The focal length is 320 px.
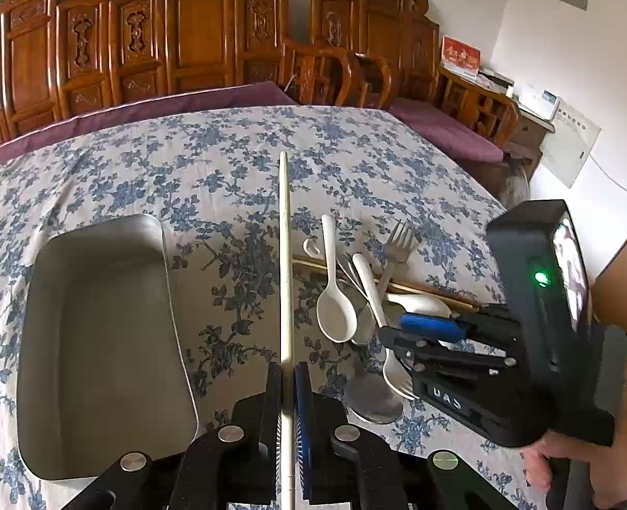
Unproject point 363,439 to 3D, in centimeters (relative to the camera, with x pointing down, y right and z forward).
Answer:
(4.8, 1.4, 7.2)

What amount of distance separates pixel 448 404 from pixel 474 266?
0.262m

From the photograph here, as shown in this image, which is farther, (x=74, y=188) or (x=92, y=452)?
(x=74, y=188)

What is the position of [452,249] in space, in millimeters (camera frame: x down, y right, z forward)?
(-11, 176, 371)

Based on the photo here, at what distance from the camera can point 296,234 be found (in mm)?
337

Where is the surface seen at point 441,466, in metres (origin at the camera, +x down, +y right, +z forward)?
(0.050, 0.033, 0.059)

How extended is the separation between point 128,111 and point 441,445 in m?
1.180

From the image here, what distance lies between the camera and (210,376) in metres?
0.210

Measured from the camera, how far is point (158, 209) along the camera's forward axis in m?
0.336

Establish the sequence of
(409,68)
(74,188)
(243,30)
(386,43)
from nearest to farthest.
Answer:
1. (74,188)
2. (243,30)
3. (386,43)
4. (409,68)

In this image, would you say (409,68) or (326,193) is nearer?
(326,193)

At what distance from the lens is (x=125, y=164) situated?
0.406m

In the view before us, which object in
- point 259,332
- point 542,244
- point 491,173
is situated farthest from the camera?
point 491,173

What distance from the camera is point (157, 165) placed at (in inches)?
16.04

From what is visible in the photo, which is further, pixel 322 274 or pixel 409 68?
pixel 409 68

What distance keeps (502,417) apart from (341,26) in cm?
148.8

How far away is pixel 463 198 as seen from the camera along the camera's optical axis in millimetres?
477

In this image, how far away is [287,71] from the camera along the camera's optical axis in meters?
1.102

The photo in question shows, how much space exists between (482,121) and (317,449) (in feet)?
5.058

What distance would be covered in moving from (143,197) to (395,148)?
446 mm

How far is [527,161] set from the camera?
4.721 ft

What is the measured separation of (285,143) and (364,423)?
0.434 m

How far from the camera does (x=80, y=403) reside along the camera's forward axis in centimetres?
16.7
